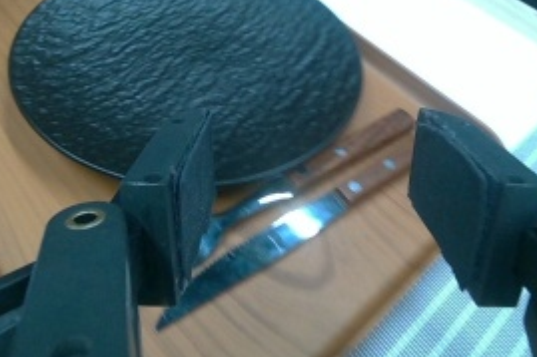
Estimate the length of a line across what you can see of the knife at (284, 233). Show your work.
True size ≈ 1.6 cm
Edges: (276, 222), (294, 248)
Apparent size = √((294 - 276)² + (248 - 222)²) = 32 px
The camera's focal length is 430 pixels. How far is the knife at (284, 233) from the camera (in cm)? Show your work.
Distance = focal length × true size / apparent size = 430 × 1.6 / 32 = 21.5 cm
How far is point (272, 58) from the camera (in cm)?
28.5
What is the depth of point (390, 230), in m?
0.225
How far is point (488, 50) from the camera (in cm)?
35.2
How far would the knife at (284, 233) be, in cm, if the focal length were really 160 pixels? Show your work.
Distance = focal length × true size / apparent size = 160 × 1.6 / 32 = 8.0 cm
